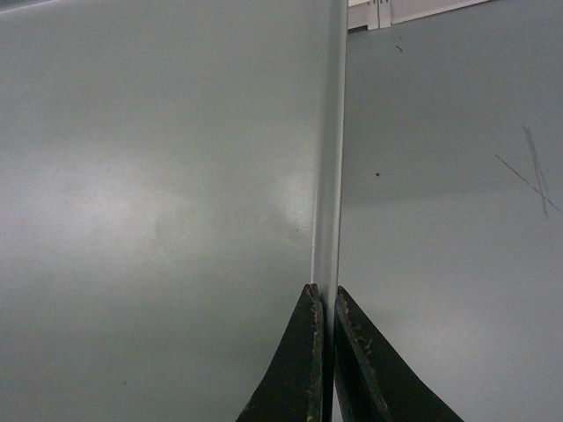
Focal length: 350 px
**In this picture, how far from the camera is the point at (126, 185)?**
13.1 centimetres

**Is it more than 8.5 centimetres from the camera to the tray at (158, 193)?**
yep

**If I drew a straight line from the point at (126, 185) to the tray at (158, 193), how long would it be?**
1.5 centimetres

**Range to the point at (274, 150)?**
12.2 centimetres

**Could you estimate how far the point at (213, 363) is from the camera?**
10.7 centimetres

